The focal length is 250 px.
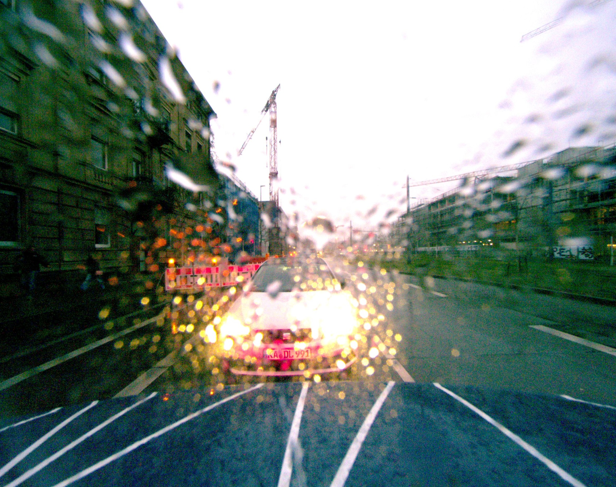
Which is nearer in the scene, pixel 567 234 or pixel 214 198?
pixel 214 198

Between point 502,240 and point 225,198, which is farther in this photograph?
point 502,240

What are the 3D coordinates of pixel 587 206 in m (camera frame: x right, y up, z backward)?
(44.97, 5.84, -41.12)

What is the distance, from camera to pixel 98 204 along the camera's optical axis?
37.1 ft

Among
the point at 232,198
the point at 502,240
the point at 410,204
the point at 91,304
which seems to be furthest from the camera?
the point at 502,240

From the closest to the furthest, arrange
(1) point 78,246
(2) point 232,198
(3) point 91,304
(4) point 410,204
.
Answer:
(3) point 91,304
(1) point 78,246
(2) point 232,198
(4) point 410,204

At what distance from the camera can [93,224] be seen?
11.2m

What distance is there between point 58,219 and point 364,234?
48.0m

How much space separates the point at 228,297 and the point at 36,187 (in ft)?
25.1

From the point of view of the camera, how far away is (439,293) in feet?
29.6

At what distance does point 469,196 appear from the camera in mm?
75257

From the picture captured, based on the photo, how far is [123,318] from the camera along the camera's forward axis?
6713 mm

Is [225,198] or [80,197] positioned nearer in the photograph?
[80,197]

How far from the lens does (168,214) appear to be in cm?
1573

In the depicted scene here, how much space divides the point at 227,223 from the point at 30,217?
15874 millimetres

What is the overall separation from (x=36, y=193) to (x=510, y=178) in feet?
271

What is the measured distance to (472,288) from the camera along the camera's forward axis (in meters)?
9.83

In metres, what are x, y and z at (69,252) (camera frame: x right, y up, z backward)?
(-9.32, -0.39, -9.84)

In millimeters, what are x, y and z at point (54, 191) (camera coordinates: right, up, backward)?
(-9407, 1899, -9449)

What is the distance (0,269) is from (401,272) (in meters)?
17.0

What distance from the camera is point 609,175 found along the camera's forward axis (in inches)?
1560

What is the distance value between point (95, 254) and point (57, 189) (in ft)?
9.21

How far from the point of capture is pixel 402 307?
7016 millimetres
